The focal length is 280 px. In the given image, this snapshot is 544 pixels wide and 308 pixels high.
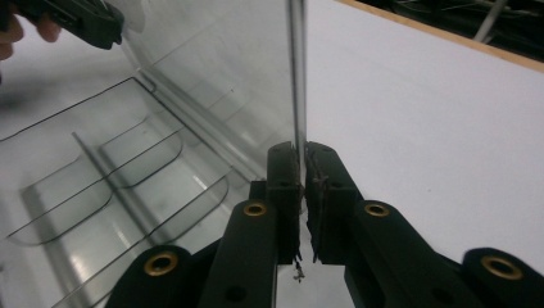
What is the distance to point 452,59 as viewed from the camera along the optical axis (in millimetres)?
305

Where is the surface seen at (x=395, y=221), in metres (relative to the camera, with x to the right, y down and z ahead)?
(0.031, 0.017, 0.068)

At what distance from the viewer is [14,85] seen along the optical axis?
11.90 inches

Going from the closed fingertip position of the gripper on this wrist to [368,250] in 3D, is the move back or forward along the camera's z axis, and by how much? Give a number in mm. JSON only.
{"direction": "back", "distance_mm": 49}

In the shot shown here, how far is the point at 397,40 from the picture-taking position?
0.332 m

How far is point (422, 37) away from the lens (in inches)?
13.14

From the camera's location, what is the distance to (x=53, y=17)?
0.188m

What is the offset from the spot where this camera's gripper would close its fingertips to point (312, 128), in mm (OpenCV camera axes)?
(27, -28, 135)

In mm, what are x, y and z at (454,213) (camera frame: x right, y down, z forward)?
(128, 42, 193)

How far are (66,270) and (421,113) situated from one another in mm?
300

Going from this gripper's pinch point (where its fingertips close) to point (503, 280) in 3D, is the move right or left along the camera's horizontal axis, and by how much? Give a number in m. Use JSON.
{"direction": "right", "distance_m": 0.037}

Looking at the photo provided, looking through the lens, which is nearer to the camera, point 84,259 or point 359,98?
point 84,259

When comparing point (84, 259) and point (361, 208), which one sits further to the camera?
point (84, 259)

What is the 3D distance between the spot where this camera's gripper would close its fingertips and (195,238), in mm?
107

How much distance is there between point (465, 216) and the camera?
19.1 cm

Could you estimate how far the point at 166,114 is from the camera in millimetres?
263

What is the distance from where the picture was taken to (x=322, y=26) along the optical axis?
357 millimetres

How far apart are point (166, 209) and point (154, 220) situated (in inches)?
0.40

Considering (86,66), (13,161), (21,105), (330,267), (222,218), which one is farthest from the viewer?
(86,66)

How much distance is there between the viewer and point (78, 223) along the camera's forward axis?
0.641 feet

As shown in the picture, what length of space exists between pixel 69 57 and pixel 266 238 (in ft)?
1.273

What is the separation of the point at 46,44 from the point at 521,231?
0.521 metres

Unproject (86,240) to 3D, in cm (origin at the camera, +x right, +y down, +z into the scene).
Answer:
(-12.5, 5.9, 18.8)

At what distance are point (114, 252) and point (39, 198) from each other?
84 millimetres

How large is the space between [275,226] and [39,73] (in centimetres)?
37.8

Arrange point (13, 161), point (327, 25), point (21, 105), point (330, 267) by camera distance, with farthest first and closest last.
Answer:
point (327, 25), point (21, 105), point (13, 161), point (330, 267)

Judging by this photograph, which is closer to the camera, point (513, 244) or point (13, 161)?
point (513, 244)
